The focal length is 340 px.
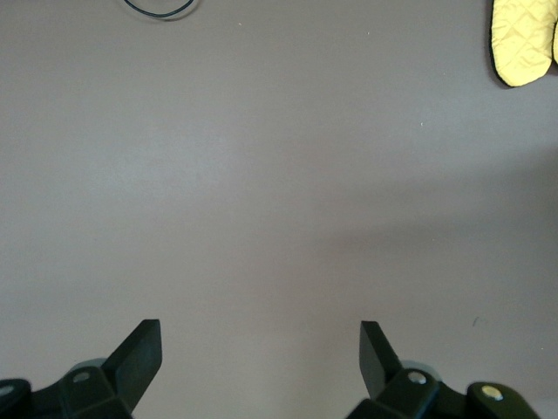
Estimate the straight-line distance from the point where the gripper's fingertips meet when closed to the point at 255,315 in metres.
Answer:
0.486

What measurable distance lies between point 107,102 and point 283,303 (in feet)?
1.570

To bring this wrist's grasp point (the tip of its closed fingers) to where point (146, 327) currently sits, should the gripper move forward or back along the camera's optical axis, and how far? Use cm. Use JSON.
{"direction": "back", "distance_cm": 2.5}

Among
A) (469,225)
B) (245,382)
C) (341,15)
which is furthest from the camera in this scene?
(245,382)

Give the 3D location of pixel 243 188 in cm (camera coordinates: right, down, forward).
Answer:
(-6.8, -4.3, 60.5)

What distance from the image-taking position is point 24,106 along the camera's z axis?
59.4cm

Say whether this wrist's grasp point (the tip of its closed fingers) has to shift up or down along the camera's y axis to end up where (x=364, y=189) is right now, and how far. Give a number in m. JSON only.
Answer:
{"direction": "up", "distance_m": 0.104}

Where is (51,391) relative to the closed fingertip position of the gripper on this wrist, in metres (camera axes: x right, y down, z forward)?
(-0.061, -0.007, -0.060)

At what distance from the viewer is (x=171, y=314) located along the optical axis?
24.96 inches

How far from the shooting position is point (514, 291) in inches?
24.45

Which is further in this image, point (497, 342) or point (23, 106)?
point (497, 342)

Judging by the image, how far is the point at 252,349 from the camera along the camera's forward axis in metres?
0.640

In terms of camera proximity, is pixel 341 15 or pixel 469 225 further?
pixel 469 225

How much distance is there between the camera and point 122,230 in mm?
617

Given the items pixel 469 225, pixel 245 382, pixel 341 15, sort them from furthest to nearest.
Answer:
1. pixel 245 382
2. pixel 469 225
3. pixel 341 15

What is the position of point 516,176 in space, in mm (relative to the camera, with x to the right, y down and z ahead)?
(418, -65, 596)

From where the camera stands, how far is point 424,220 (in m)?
0.607

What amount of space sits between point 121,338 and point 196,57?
53.6cm

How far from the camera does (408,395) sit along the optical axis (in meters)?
0.097

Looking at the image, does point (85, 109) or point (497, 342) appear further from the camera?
point (497, 342)

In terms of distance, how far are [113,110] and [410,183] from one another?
541 mm

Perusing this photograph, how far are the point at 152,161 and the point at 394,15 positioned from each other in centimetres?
48.9

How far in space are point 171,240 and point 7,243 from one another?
308 millimetres

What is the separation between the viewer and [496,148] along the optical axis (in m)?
0.591

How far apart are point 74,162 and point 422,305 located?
2.255 ft

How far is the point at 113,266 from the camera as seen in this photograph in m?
0.625

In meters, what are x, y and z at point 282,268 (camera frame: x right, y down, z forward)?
(0.002, 0.101, 0.620)
